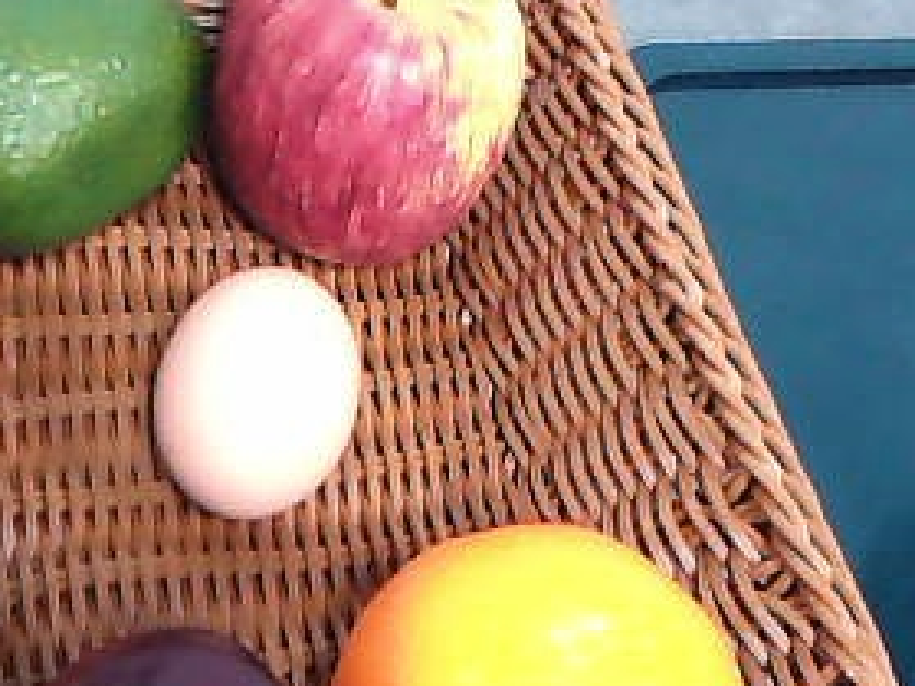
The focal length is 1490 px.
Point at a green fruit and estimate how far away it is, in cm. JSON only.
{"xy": [44, 106], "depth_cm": 31.3}
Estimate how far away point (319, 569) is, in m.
0.33
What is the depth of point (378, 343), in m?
0.36
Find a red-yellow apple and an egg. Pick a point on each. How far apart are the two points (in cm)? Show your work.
Red-yellow apple: at (372, 73), depth ≈ 31.5 cm
Egg: at (260, 359), depth ≈ 30.8 cm
Difference across the image ≈ 6.5 cm
Depth difference = 31.5 − 30.8 = 0.7 cm
Straight-line distance = √(difference across the image² + depth difference²) = √(6.5² + 0.7²) = 6.5 cm
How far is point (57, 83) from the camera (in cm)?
31.4
